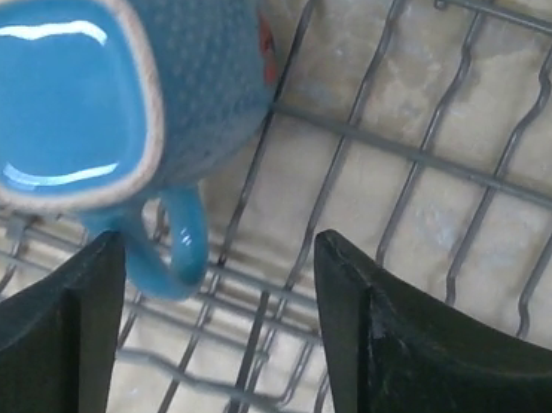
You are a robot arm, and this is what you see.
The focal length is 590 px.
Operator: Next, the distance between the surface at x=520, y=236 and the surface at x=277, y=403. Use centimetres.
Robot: Just about 12.1 centimetres.
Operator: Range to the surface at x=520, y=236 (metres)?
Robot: Looks like 0.234 metres.
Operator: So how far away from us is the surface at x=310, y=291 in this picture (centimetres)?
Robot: It's 24.4 centimetres away.
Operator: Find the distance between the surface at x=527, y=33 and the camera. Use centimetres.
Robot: 21.5 centimetres, roughly.
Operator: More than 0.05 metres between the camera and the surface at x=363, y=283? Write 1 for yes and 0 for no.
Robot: 1
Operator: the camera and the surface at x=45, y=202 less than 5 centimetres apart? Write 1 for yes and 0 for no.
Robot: 0
